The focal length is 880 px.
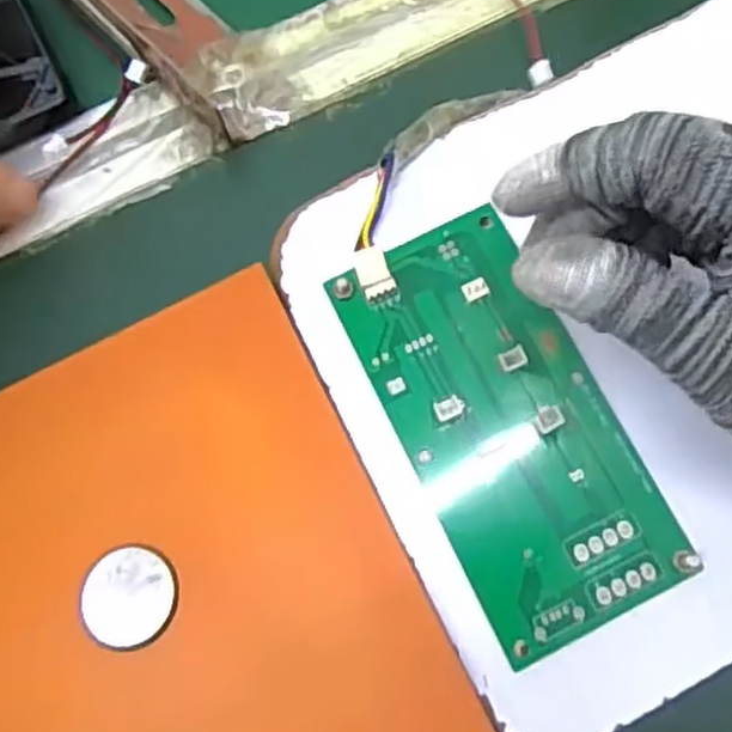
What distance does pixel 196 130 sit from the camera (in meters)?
0.334

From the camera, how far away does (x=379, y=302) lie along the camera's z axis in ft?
0.966

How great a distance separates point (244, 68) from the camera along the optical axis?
33.5 cm

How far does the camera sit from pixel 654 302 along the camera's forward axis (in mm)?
224

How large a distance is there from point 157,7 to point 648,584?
0.943ft

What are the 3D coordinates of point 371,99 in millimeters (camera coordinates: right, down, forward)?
(2, -105, 337)

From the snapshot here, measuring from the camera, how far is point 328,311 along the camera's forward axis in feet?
0.975

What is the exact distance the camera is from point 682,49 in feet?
1.022

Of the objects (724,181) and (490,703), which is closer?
(724,181)

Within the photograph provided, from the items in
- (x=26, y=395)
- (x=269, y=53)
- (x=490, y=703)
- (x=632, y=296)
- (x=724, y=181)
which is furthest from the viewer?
(x=269, y=53)

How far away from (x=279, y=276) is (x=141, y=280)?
0.396ft

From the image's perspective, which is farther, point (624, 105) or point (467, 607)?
point (624, 105)

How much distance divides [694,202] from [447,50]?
0.540 feet

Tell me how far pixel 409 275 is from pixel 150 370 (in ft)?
0.306

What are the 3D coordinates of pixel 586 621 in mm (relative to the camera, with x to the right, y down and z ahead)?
(66, 75, 271)

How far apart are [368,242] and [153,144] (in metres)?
0.103

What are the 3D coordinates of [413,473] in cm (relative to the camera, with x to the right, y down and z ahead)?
(1.5, 3.3, 28.5)

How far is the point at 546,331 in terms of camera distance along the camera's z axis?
0.290m

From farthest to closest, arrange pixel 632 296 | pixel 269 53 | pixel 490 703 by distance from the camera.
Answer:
pixel 269 53, pixel 490 703, pixel 632 296

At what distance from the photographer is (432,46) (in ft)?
1.119

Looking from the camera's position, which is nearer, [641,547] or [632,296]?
[632,296]

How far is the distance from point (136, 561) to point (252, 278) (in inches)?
3.85

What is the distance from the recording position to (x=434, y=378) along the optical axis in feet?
0.950
